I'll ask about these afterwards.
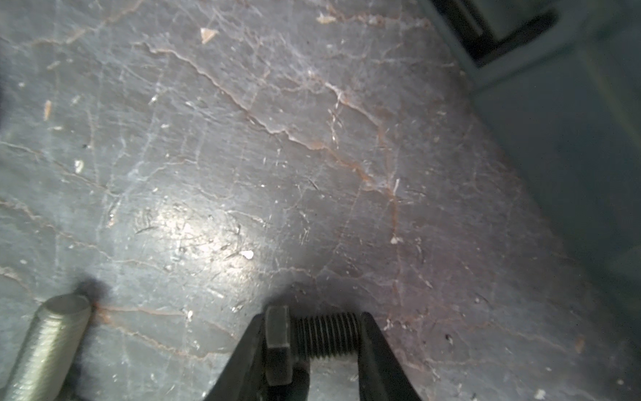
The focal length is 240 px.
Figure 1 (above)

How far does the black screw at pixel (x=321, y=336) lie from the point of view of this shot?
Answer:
8.9 centimetres
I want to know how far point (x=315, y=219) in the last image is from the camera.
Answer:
9.4 centimetres
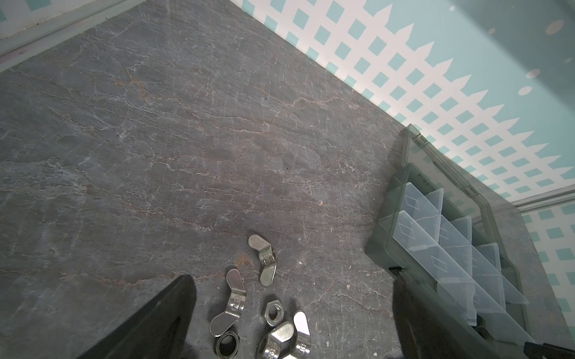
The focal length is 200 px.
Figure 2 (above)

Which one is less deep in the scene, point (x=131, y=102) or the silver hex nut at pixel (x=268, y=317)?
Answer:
the silver hex nut at pixel (x=268, y=317)
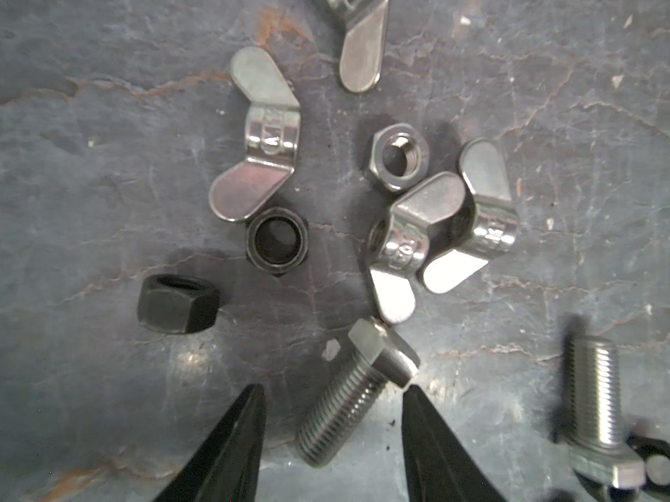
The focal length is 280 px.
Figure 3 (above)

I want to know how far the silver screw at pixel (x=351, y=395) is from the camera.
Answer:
9.8 centimetres
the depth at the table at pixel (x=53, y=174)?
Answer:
8.9 centimetres
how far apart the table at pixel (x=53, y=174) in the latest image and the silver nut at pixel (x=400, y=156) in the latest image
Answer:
11.9 centimetres
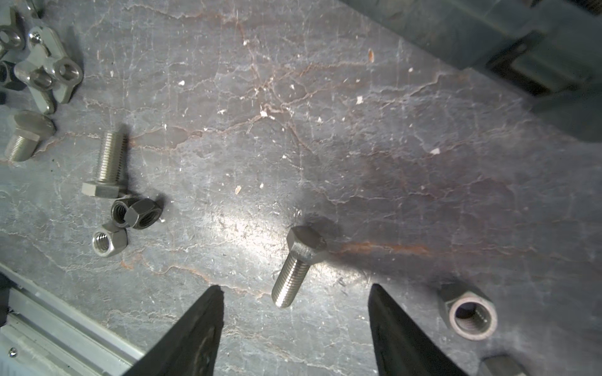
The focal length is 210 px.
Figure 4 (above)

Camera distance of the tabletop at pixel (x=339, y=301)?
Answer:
14.2 centimetres
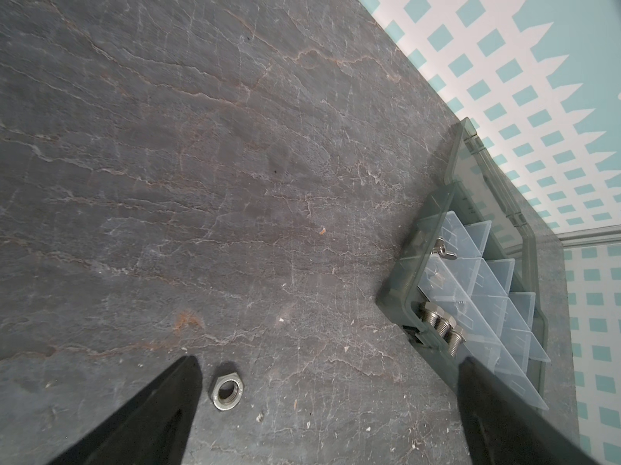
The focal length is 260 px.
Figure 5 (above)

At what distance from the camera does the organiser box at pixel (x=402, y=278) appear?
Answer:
28.1 centimetres
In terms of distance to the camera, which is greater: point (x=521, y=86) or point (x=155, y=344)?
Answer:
point (x=521, y=86)
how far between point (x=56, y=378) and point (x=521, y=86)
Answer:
66.3 centimetres
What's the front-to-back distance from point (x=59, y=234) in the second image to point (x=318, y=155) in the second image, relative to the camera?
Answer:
18.1 centimetres
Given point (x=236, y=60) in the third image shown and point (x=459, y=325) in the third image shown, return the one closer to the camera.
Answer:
point (x=236, y=60) in the third image shown
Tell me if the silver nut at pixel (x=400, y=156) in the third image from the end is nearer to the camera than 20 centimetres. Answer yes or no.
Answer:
yes
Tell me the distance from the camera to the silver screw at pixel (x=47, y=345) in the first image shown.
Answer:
8.6 centimetres
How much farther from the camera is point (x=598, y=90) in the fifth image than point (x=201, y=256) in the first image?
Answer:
29.8 centimetres
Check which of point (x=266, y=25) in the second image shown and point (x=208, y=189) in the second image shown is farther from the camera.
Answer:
point (x=266, y=25) in the second image shown
